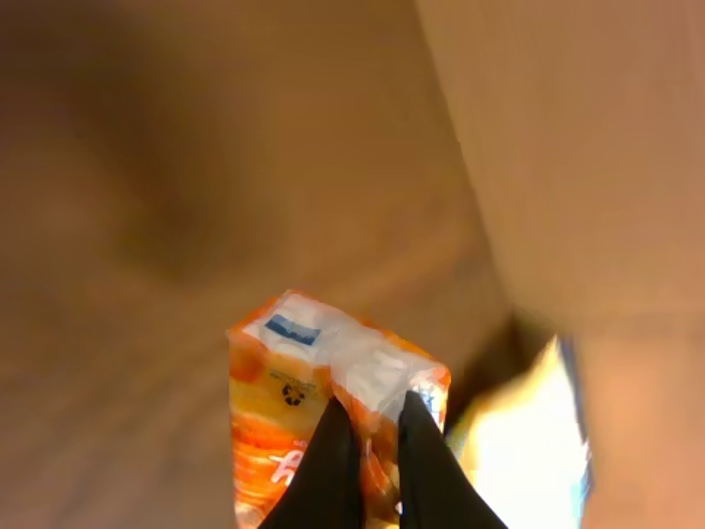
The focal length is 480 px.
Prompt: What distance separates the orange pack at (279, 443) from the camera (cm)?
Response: about 10.3cm

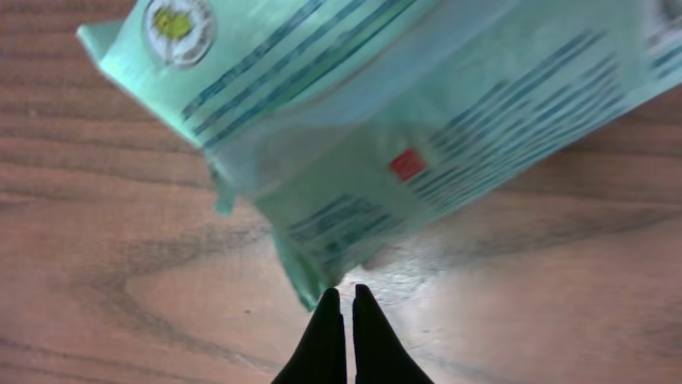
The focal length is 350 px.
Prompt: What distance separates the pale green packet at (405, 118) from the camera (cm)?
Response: about 7.9cm

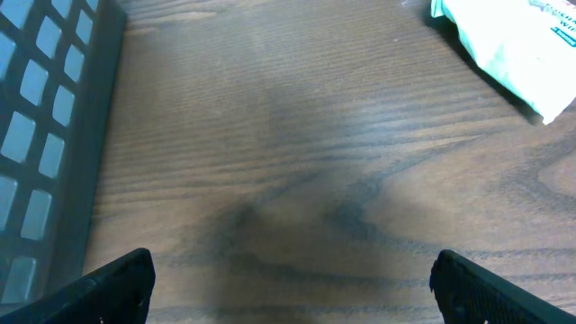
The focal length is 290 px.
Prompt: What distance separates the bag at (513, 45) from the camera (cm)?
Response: about 18.1cm

